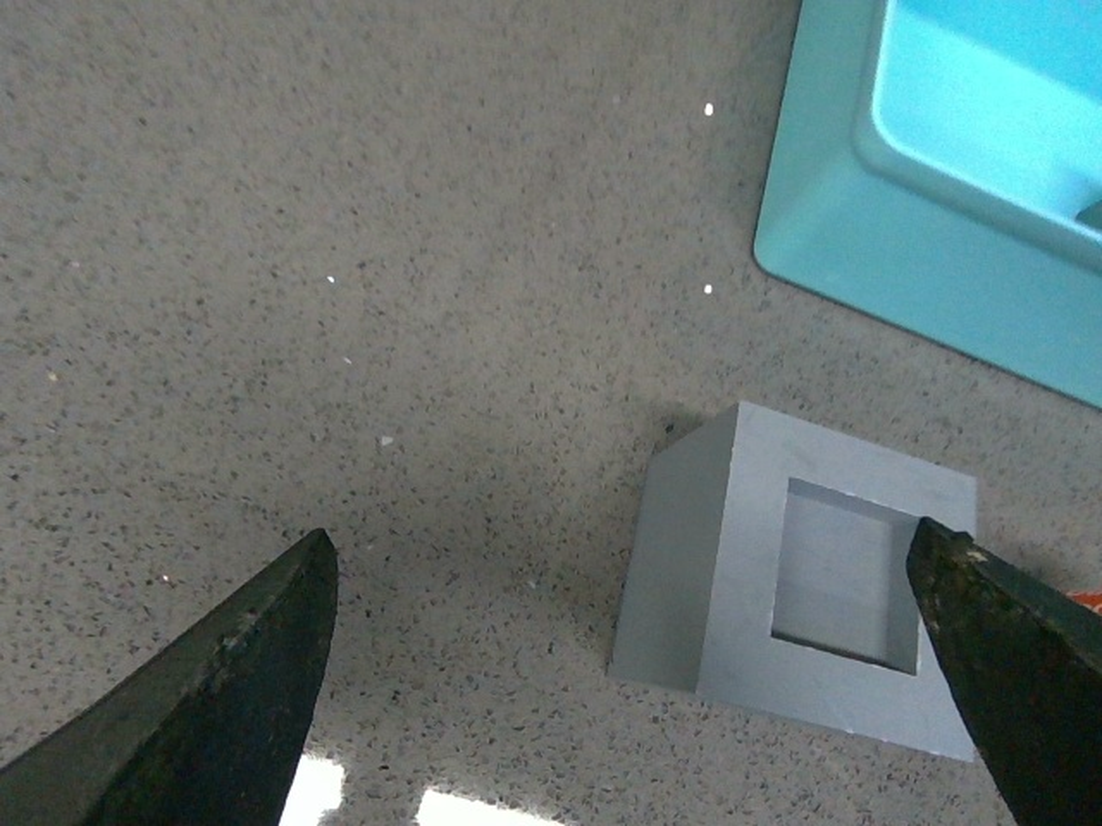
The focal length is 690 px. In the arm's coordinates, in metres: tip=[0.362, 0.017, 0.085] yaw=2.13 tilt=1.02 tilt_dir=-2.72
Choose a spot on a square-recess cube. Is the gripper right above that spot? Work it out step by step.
Square-recess cube: pixel (770, 601)
Going straight down, the gripper lands at: (461, 682)
Error right in the image ≈ 0.076 m
Error up in the image ≈ 0.016 m
Image right, in the arm's axes = (cos(yaw), sin(yaw)) = (cos(2.13), sin(2.13)) = (-0.531, 0.848)
Image up, in the arm's axes = (-sin(yaw), cos(yaw)) = (-0.848, -0.531)
Move = error right × image right + error up × image up = 0.076 × (-0.531, 0.848) + 0.016 × (-0.848, -0.531) = (-0.054, 0.056) m
Target = tip + move = (0.362, 0.017) + (-0.054, 0.056) = (0.308, 0.073) m
Length of the move = √((-0.054)² + 0.056²) = 0.078 m
Lined up (within 0.02 m)? 0.078 ≥ 0.02, so no
